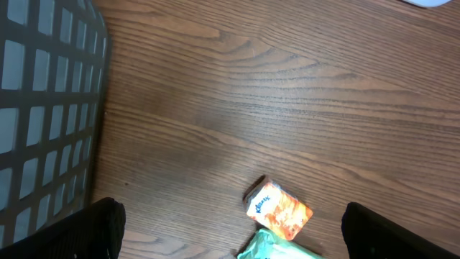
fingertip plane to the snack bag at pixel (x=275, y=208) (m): 0.150
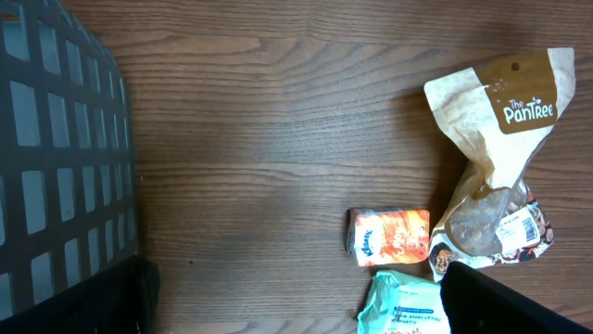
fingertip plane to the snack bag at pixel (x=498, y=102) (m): 0.176
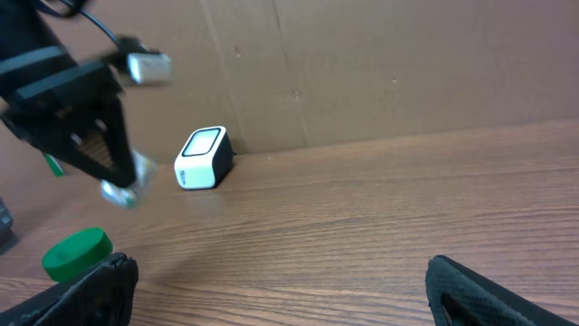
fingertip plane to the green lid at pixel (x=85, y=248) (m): 0.187
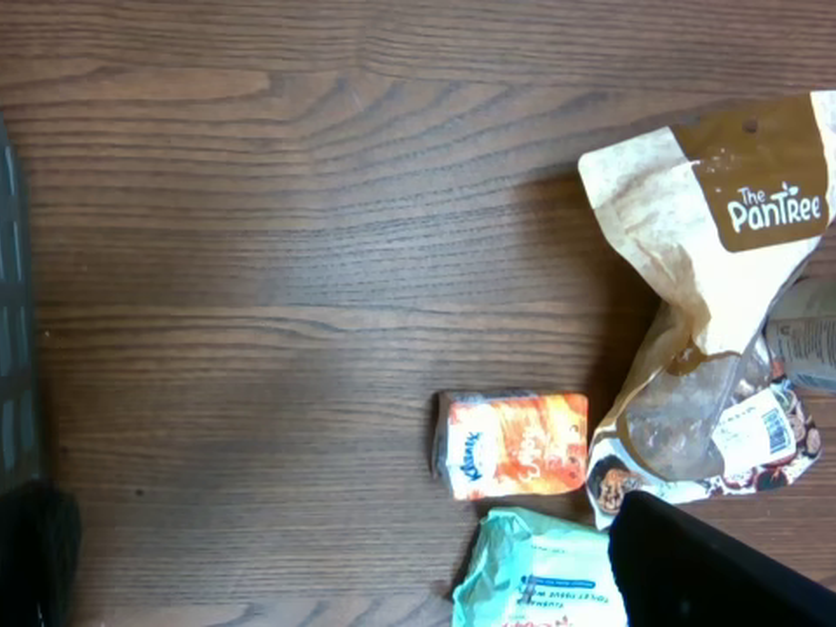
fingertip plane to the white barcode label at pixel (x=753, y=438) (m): 0.173
